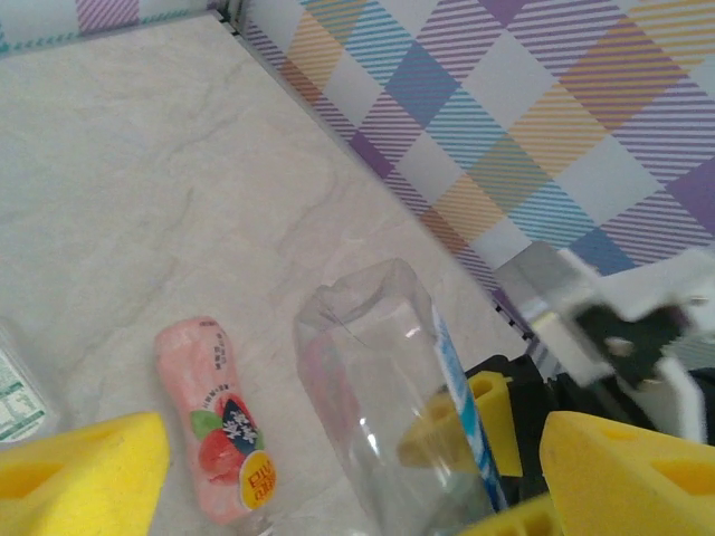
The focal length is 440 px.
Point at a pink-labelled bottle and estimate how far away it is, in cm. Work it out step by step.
Location: (231, 466)
Edges: (185, 440), (252, 419)
Size in pixels = sqrt((252 - 185)**2 + (440 - 419)**2) = 70 px
Actual size ~ 5.7 cm
Distance from the camera = focal length * actual size / size in pixels = 440 * 5.7 / 70 = 35.8 cm
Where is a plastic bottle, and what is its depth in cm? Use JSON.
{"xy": [375, 351], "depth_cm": 15.0}
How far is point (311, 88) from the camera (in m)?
0.74
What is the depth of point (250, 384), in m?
0.45
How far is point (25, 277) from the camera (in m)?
0.41
